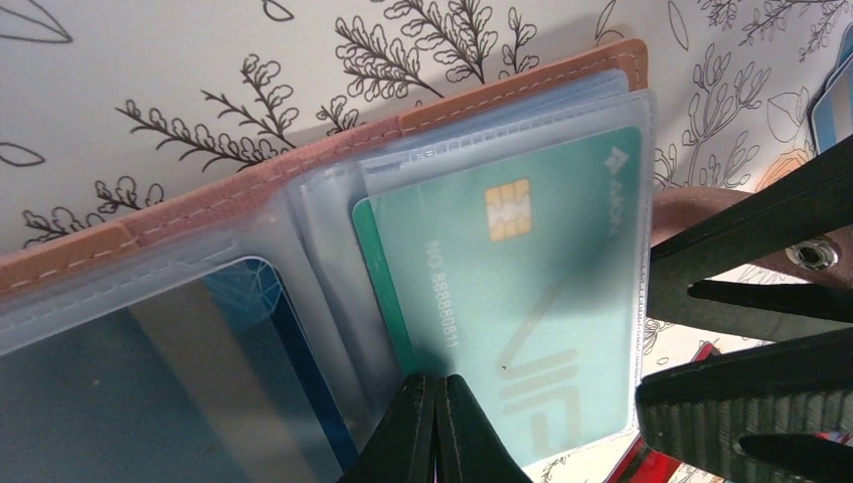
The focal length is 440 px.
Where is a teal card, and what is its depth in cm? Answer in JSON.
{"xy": [502, 242], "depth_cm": 8.2}
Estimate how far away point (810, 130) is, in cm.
14.5
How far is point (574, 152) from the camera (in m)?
0.078
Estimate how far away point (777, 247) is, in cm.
9.2
